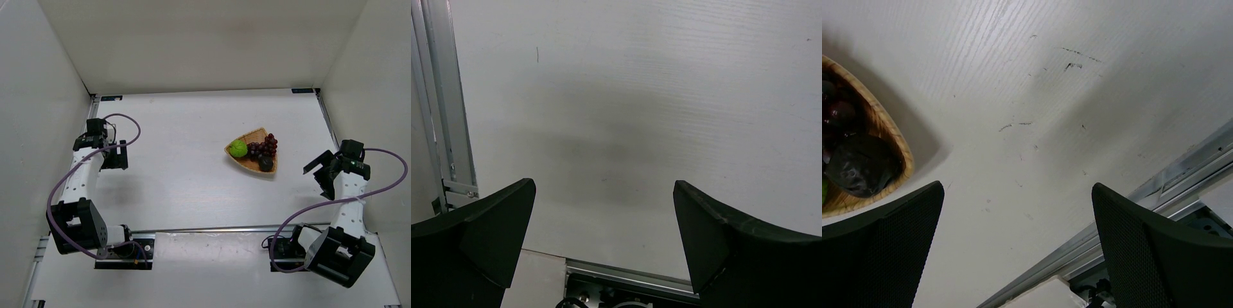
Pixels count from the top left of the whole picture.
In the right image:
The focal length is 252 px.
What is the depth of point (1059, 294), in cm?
35.5
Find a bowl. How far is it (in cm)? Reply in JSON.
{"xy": [866, 154], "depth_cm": 23.1}
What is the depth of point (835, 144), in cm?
24.1
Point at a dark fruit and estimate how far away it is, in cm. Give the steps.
Pixel: (861, 172)
Edge pixels: (841, 190), (885, 142)
Apparent size = √((885 - 841)² + (190 - 142)²) = 65 px
Real size ≈ 5.9 cm
Distance = focal length · real size / apparent size = 252 · 5.9 / 65 = 22.9 cm
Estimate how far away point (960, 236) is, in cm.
35.2
